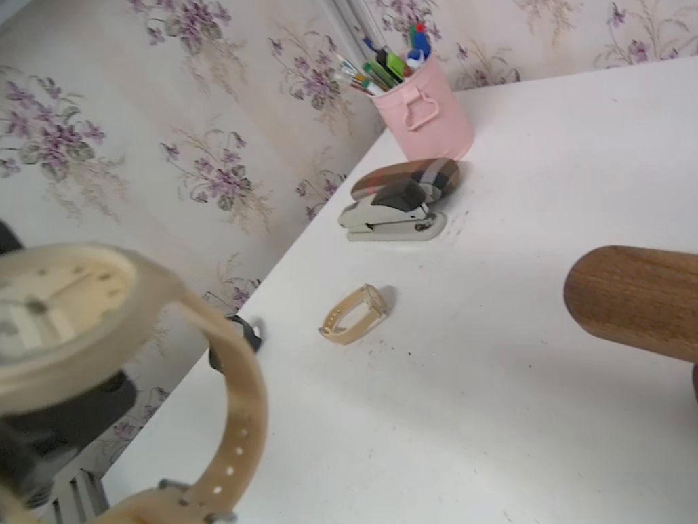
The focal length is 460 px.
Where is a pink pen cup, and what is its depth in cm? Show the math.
Position in the image: (418, 107)
Opposite edges: (394, 136), (457, 100)
Apparent size = √((457 − 394)² + (136 − 100)²) = 73 px
Actual size ≈ 8.5 cm
Distance = focal length × actual size / apparent size = 460 × 8.5 / 73 = 53.6 cm
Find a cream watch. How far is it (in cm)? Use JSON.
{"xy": [34, 325], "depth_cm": 6.5}
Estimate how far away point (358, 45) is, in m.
0.75
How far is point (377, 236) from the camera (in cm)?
56.4
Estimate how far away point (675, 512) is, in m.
0.25
